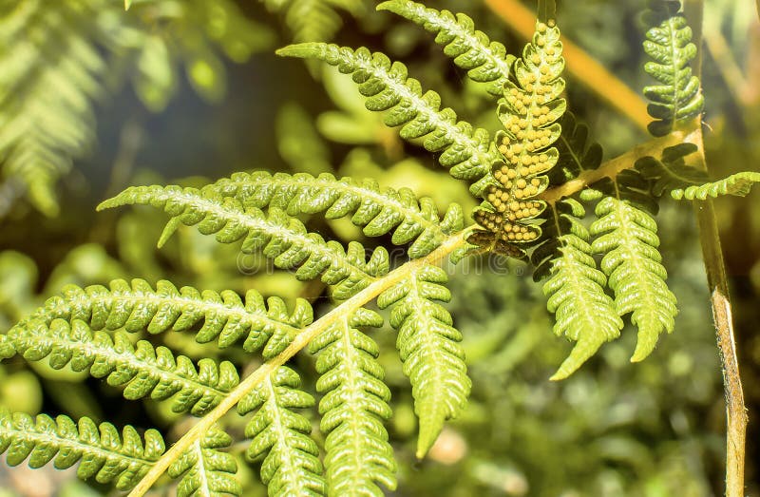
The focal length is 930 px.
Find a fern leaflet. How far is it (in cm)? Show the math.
Position in the image: (179, 314)
Opposite edges: (45, 302), (310, 322)
Size in the image = sqrt((310 - 45)^2 + (322 - 302)^2) = 266 px
Actual size: about 3.2 cm
Distance from the camera = focal length * actual size / size in the image = 930 * 3.2 / 266 = 11.2 cm
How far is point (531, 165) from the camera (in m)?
0.11
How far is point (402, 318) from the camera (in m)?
0.11
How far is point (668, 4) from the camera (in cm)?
11.7
